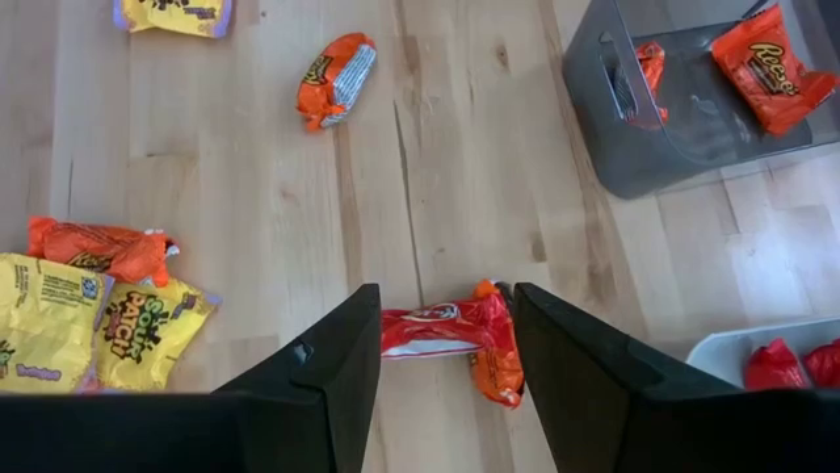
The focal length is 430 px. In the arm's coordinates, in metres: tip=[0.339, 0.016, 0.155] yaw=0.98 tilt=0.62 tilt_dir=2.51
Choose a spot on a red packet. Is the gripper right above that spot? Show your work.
Red packet: at (442, 329)
Spot straight below the gripper: (428, 328)
Offset right in the image ≈ 0.009 m
Offset up in the image ≈ 0.000 m
Image right, in the arm's axes = (cos(yaw), sin(yaw)) = (cos(0.98), sin(0.98)) = (0.557, 0.830)
Image up, in the arm's axes = (-sin(yaw), cos(yaw)) = (-0.830, 0.557)
Move = offset right × image right + offset up × image up = 0.009 × (0.557, 0.830) + 0.000 × (-0.830, 0.557) = (0.005, 0.007) m
Target = tip + move = (0.339, 0.016) + (0.005, 0.007) = (0.344, 0.023) m
Distance to move = √(0.005² + 0.007²) = 0.009 m
Lined up (within 0.02 m)? 0.009 < 0.02, so yes
